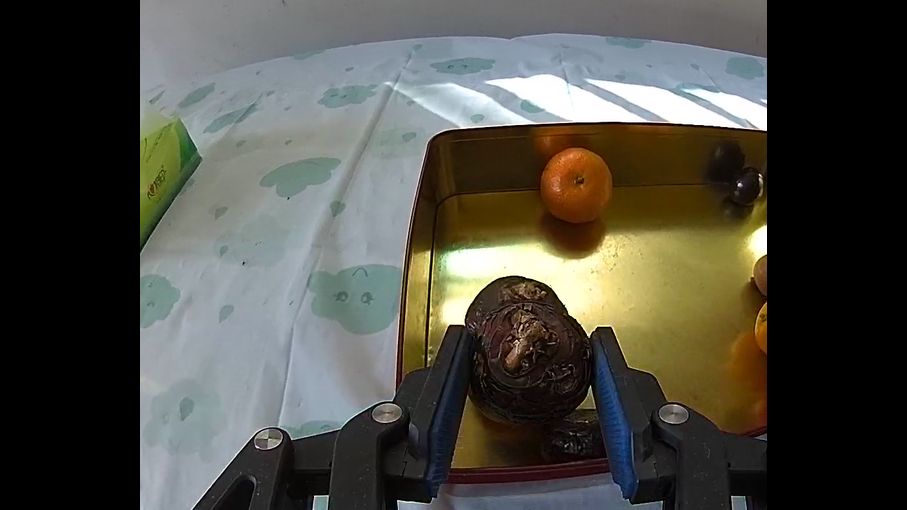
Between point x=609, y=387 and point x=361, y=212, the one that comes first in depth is point x=609, y=387.
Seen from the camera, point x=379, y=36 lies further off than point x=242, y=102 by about 6.2 in.
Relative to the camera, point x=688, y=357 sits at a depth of 6.4 in.
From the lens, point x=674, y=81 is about 13.6 in away.
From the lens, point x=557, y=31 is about 20.8 in away.
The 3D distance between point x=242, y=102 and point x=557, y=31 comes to 17.9 in.
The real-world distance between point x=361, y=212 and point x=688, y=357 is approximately 8.2 in.
